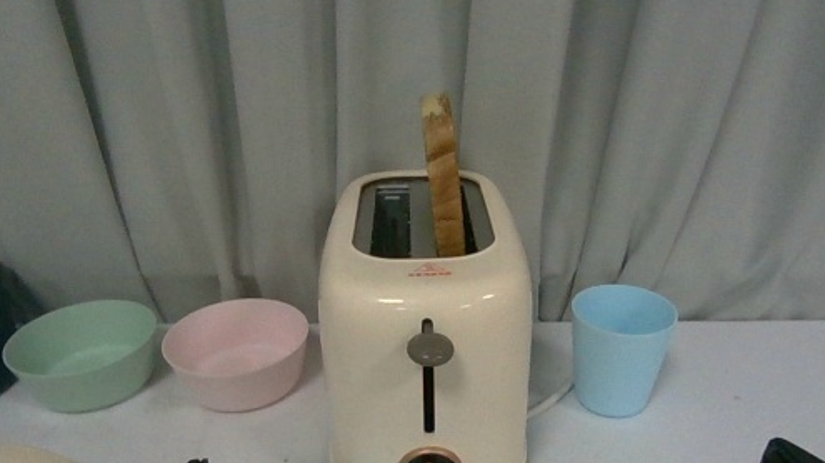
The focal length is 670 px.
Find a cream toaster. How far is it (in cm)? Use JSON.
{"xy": [425, 332], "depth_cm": 35.3}
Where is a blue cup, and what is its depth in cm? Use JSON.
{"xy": [619, 368], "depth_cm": 48.2}
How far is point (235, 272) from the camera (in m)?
0.591
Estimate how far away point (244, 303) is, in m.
0.589
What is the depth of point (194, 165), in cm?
52.7
